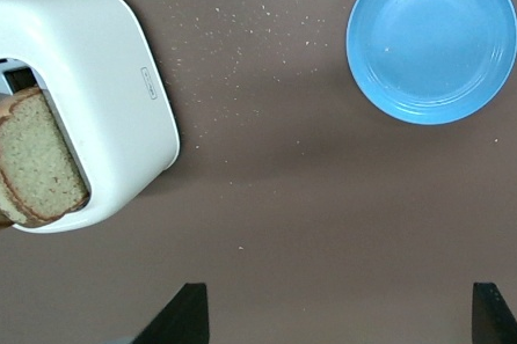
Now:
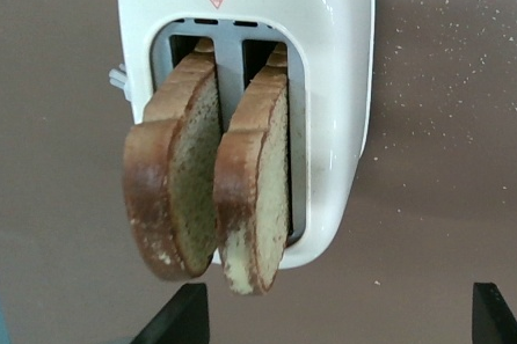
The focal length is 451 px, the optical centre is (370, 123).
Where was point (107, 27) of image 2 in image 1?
out of view
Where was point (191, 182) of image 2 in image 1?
out of view
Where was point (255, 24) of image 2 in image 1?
[5, 60]
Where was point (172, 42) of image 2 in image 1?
out of view
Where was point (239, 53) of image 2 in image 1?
[4, 81]
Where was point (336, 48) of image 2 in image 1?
[60, 61]
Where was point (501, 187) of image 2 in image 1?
[296, 142]
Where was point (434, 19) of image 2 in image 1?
[194, 33]
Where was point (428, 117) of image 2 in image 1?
[220, 104]
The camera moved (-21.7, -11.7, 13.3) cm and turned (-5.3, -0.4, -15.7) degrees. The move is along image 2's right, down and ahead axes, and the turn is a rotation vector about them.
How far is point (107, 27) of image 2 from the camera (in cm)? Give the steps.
In image 1: out of view, so can't triangulate
Depth by eye ≈ 40.9 cm
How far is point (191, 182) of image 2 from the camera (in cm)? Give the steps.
In image 1: out of view, so can't triangulate
Depth by eye ≈ 22.7 cm
